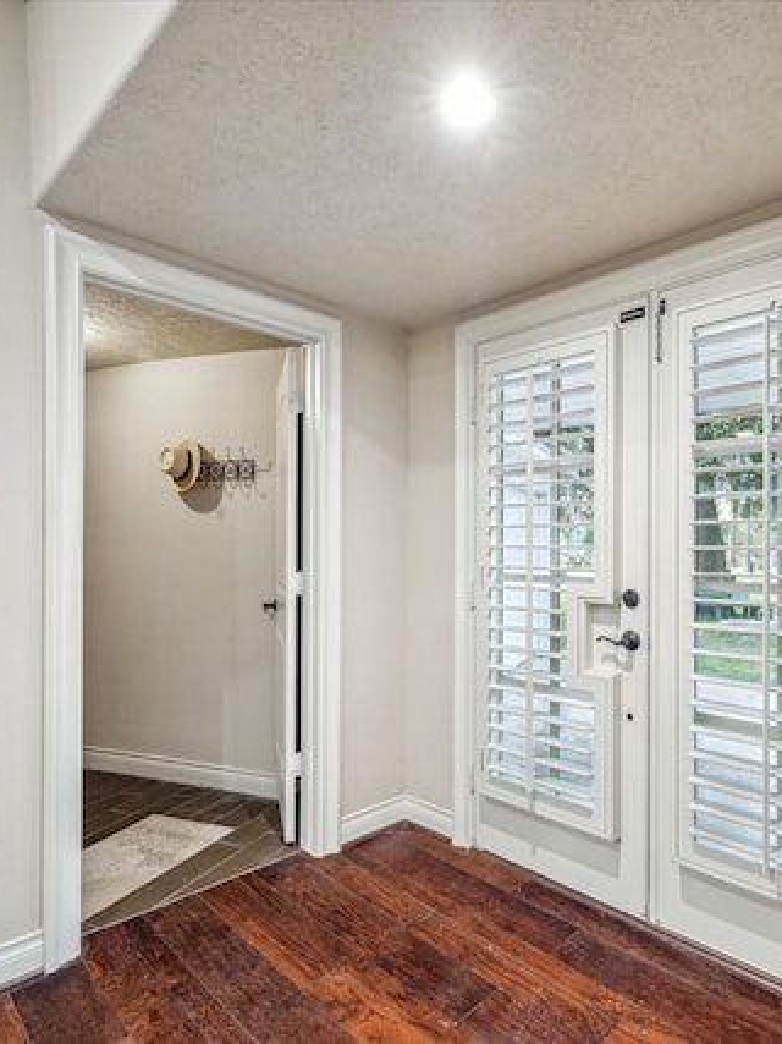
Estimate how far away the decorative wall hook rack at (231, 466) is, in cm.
337.1
